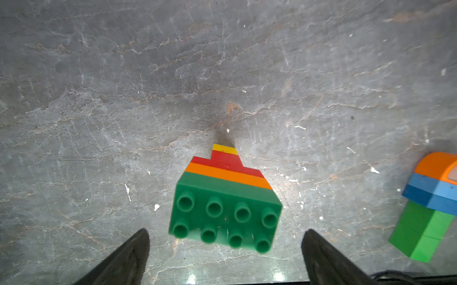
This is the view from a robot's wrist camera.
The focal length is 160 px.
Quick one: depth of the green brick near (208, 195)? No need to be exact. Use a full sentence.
The distance between the lens and the green brick near (208, 195) is 9 centimetres.
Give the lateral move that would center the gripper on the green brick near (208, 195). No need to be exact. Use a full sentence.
Seen from the wrist camera, the green brick near (208, 195) is offset from the fingertips by 1 centimetre to the left.
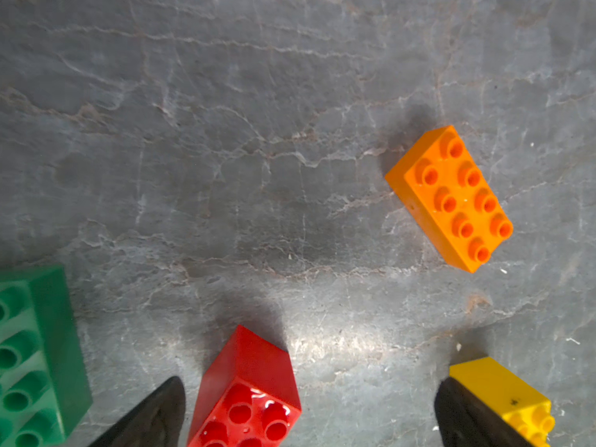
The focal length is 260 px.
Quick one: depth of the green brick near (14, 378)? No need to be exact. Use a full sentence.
The distance between the lens and the green brick near (14, 378) is 9 centimetres.
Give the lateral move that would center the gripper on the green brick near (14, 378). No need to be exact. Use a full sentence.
Seen from the wrist camera, the green brick near (14, 378) is offset from the fingertips by 11 centimetres to the left.
